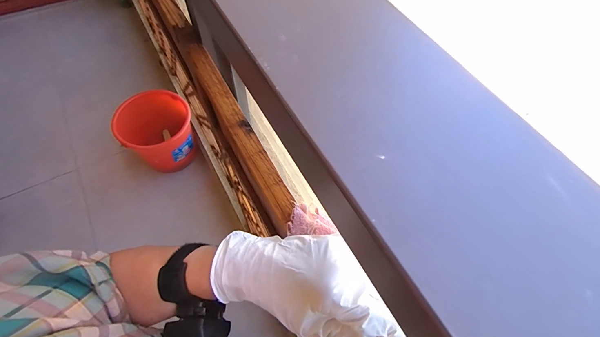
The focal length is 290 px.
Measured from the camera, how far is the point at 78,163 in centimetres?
154.7

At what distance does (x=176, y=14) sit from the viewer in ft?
1.45

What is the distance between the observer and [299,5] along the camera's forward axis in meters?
1.20

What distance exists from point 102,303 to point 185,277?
0.259ft

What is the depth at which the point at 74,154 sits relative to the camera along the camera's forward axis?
1572 mm

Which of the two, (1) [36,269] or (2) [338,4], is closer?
(1) [36,269]

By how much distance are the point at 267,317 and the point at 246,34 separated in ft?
3.90

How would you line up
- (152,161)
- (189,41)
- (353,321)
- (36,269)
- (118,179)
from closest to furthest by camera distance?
(353,321), (36,269), (189,41), (152,161), (118,179)

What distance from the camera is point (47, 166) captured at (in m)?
1.53

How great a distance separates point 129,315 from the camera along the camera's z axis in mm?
291

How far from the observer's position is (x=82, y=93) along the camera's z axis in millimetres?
1747

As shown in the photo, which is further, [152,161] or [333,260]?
[152,161]

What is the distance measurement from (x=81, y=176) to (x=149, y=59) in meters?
0.84

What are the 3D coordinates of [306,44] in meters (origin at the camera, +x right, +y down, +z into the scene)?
(0.028, -0.542, 1.291)

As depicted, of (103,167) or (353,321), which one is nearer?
(353,321)

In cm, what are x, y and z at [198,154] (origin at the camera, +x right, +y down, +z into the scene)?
(-51.4, -7.0, 149.9)

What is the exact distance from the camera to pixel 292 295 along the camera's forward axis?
219 millimetres

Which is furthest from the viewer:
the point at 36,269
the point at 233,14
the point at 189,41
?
the point at 233,14

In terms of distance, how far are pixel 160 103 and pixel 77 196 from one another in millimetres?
634

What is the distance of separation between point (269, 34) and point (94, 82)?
1251 millimetres

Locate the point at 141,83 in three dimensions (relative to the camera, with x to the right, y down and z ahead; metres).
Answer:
(-0.956, -0.515, 1.777)

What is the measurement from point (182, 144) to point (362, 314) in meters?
1.29

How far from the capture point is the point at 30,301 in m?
0.22
